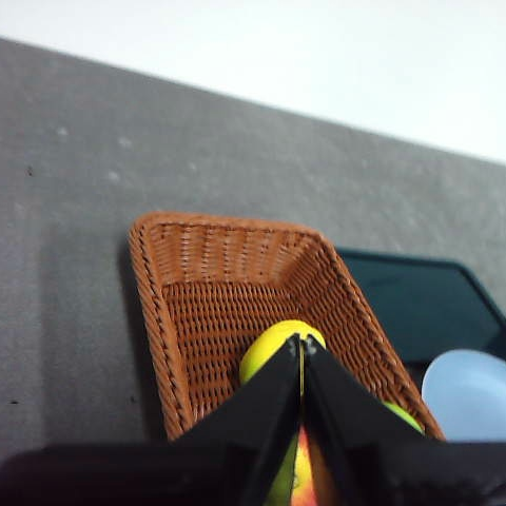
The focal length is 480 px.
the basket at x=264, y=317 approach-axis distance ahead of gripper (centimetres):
27.2
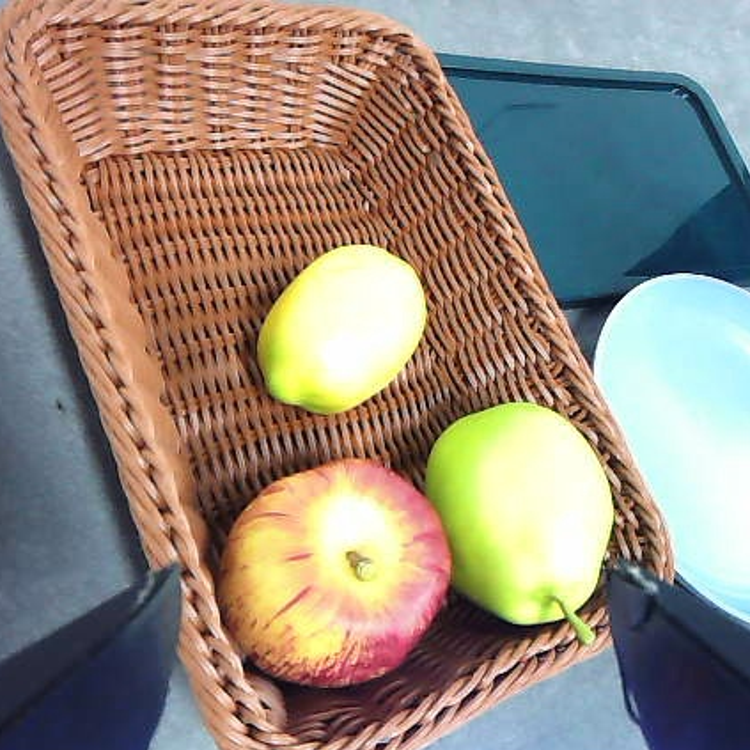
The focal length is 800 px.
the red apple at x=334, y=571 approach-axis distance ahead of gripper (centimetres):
9.6
